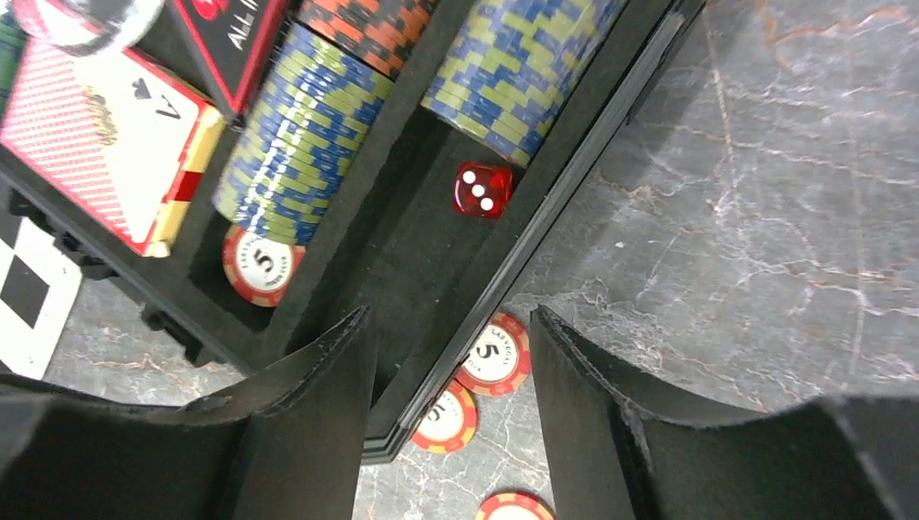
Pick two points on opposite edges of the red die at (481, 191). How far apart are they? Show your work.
Physical size ≈ 1.8 cm
Endpoints: (477, 216), (486, 165)
Size in pixels = sqrt((486 - 477)^2 + (216 - 165)^2) = 52 px
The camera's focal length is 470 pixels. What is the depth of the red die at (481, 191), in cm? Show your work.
Depth = focal length * physical size / size in pixels = 470 * 1.8 / 52 = 16.3 cm
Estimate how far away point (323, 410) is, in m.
0.09
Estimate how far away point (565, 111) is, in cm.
13.9
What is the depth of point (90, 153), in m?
0.18
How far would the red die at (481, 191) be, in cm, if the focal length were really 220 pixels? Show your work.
Depth = focal length * physical size / size in pixels = 220 * 1.8 / 52 = 7.6 cm
